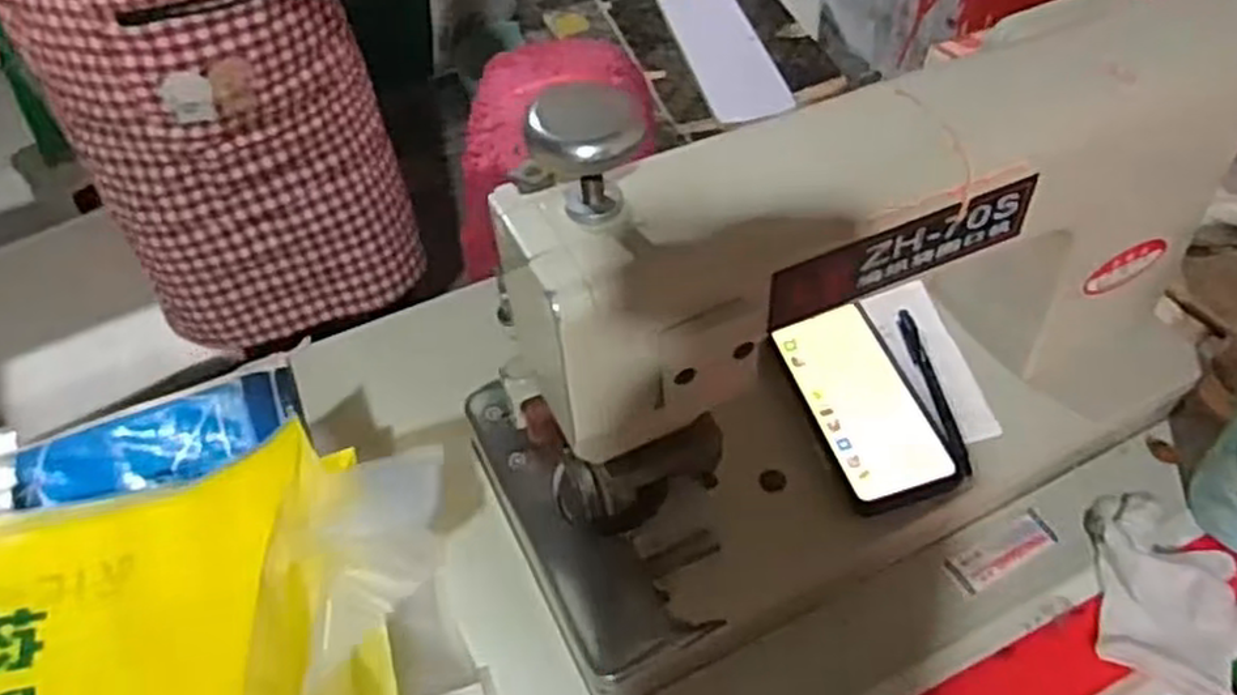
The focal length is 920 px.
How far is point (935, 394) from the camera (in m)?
0.65
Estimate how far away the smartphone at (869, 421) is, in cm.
64.5
